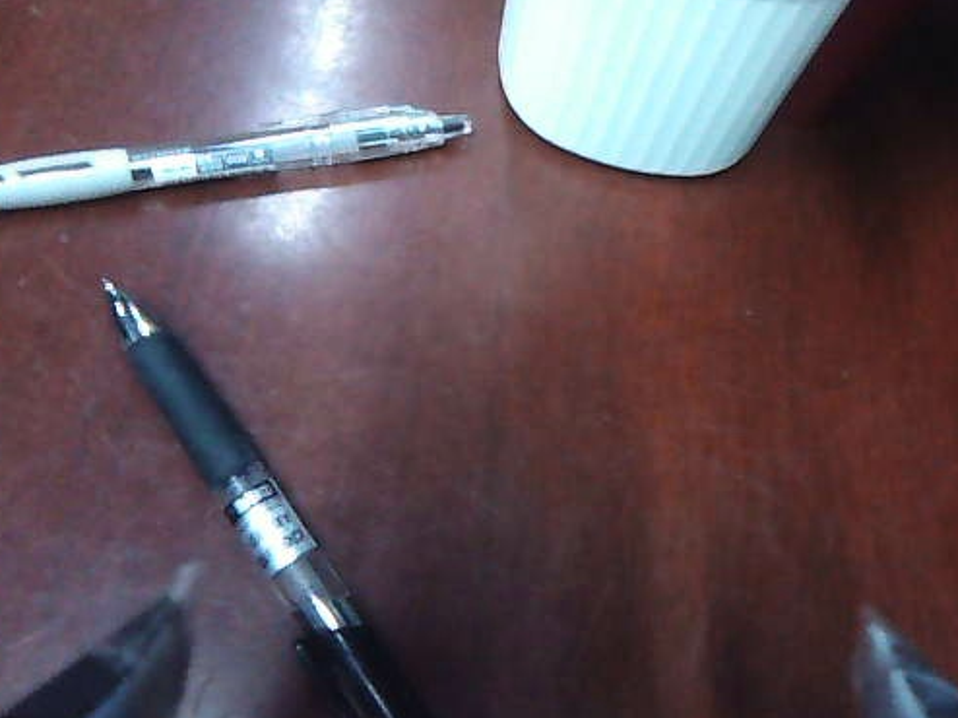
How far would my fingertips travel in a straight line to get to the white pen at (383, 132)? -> 17.6cm
